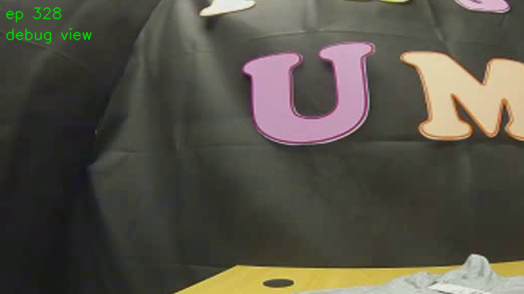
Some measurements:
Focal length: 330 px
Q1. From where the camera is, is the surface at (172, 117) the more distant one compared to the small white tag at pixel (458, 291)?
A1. yes

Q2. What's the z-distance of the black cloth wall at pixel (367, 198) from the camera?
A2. 588 mm

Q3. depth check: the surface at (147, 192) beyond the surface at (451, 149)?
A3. yes

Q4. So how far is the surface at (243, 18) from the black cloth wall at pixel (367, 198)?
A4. 569 mm

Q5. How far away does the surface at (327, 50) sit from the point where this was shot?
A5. 675 mm

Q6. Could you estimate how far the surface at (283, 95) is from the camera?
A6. 671 mm

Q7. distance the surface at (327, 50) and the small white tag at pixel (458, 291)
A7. 584 mm

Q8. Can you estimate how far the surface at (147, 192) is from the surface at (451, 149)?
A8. 640 mm

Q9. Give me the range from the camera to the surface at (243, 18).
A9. 758 mm

